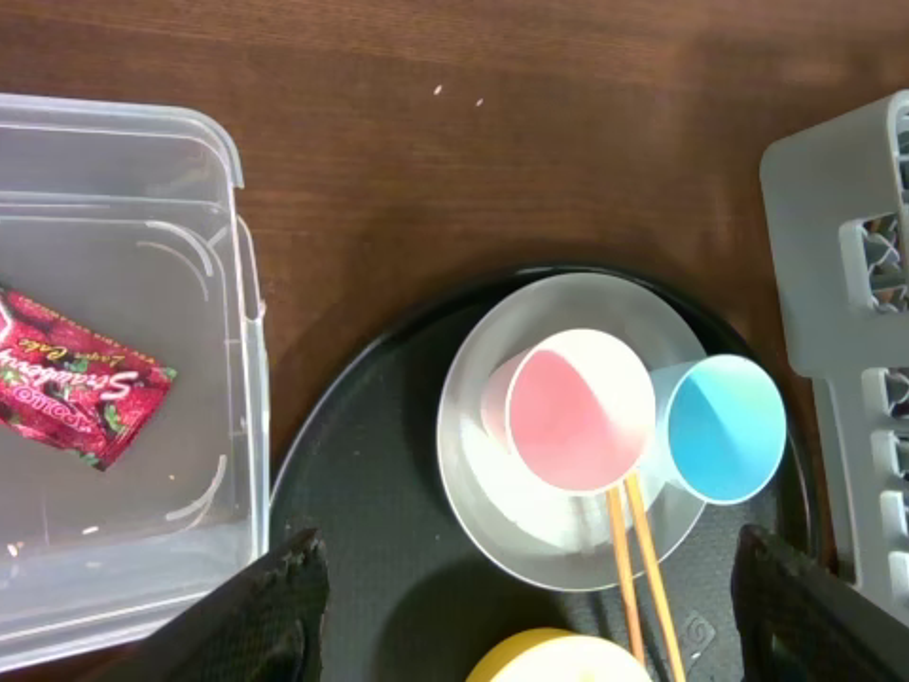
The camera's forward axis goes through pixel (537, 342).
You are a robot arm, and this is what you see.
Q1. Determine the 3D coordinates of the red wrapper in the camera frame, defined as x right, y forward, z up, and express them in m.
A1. (-0.217, 0.272, -0.016)

